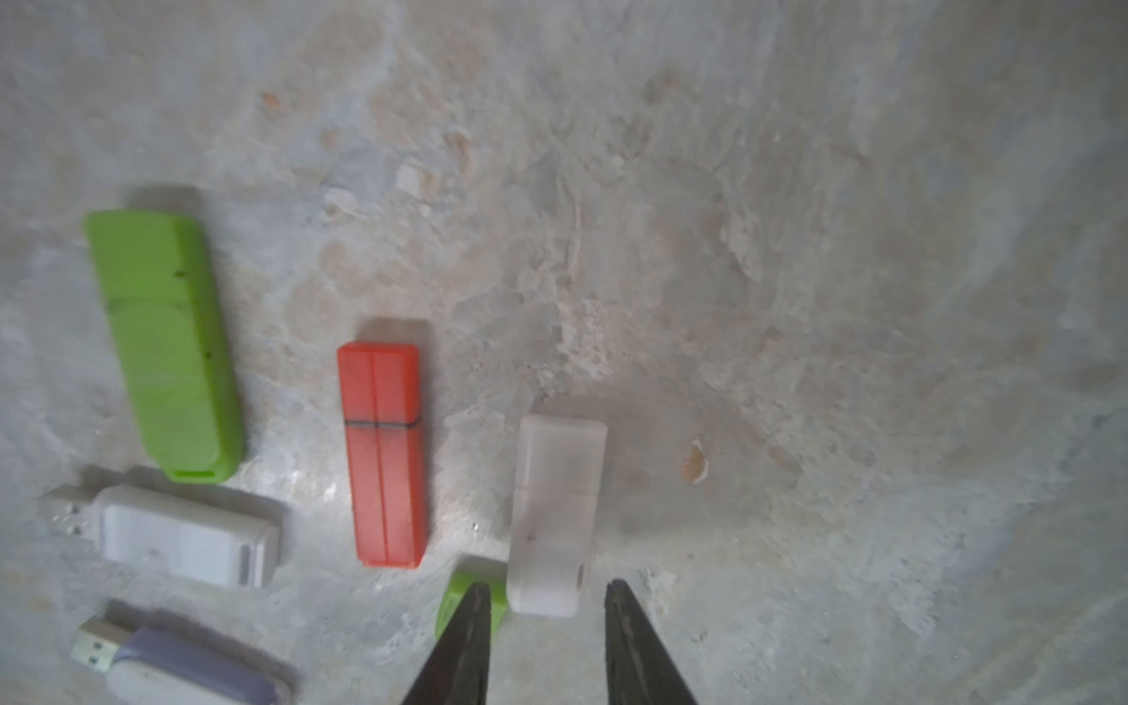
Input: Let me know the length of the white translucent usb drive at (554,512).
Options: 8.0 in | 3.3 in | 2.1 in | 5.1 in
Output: 2.1 in
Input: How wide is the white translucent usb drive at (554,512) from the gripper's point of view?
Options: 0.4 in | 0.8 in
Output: 0.8 in
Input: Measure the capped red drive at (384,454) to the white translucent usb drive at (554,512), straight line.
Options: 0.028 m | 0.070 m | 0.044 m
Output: 0.044 m
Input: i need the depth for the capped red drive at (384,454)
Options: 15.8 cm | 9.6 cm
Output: 9.6 cm
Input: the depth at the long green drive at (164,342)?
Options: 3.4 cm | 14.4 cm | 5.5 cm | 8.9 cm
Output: 8.9 cm
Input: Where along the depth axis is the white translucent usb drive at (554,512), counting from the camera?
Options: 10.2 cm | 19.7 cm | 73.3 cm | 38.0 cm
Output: 10.2 cm
